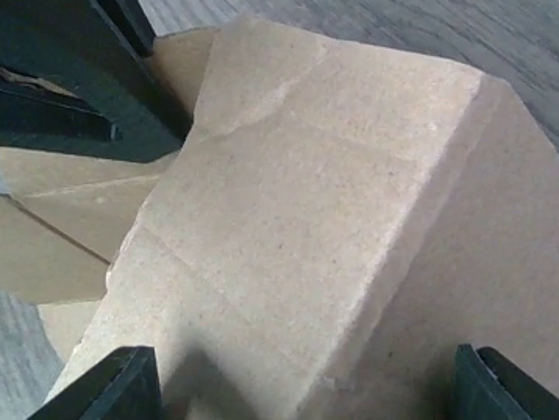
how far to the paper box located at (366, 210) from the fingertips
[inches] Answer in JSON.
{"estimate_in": 1.2}
